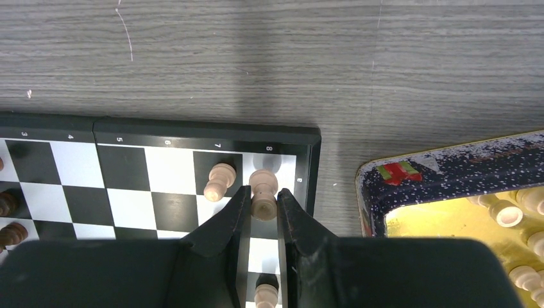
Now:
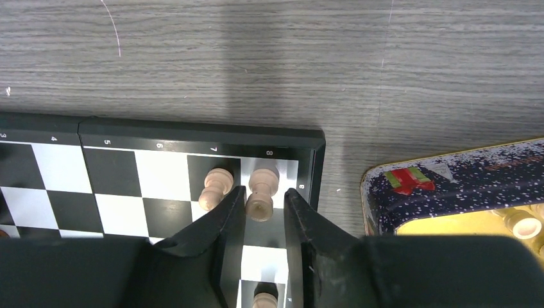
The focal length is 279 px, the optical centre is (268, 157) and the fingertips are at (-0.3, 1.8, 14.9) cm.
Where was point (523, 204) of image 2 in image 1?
[500, 190]
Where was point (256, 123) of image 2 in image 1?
[257, 121]
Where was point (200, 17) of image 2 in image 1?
[205, 24]
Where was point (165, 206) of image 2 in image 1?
[172, 200]
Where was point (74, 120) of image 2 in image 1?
[89, 119]
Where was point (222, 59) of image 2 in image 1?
[225, 62]
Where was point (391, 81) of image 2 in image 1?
[381, 81]
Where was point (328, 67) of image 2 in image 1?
[323, 69]
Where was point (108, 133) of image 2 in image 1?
[120, 132]
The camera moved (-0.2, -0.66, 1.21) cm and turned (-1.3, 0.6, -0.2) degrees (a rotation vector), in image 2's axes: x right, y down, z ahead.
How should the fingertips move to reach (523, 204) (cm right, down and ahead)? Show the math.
In image 1: (500, 190)
Lens distortion: small
Without the rotation = (500, 190) rotated by (1.3, -0.6, 0.2) degrees = (494, 184)
Shift in x = 494 - 523 = -29 px
Pixels from centre = 494 - 268 = 226 px
Depth = (focal length * move right - pixels from centre * move ahead) / shift = (279 * (-0.2) - 226 * 1.21) / (-29) = (-55.8 - 273.46) / (-29) = -329.26 / (-29) = 11.4 cm
Right of the camera ~ 10.6 cm
Down from the camera ~ 1.9 cm
From the fingertips = (right, down, depth) - fingertips = (10.6, 1.9, 11.4) - (-0.3, 1.8, 14.9) = (10.9, 0.1, -3.5) cm
Between the fingers? no
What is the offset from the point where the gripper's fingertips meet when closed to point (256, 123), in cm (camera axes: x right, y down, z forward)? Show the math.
In image 1: (257, 121)
Lens distortion: small
Without the rotation = (257, 121) rotated by (1.3, -0.6, 0.2) degrees = (254, 114)
Shift in y = 114 - 123 = -9 px, too small to triangulate
Estimated depth ~ 16.6 cm
Right of the camera = (x - centre x) * depth / focal length = (256 - 268) * 16.6 / 279 = -0.7 cm
Down from the camera = (y - centre y) * depth / focal length = (123 - 157) * 16.6 / 279 = -2.0 cm
From the fingertips = (right, down, depth) - fingertips = (-0.7, -2.0, 16.6) - (-0.3, 1.8, 14.9) = (-0.4, -3.8, 1.7) cm
Between the fingers? no
